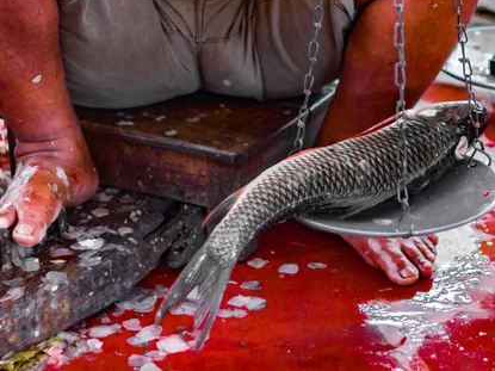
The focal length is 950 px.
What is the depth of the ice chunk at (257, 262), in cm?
291.4
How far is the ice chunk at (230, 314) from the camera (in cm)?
264.3
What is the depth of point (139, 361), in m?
2.424
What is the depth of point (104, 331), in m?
2.549
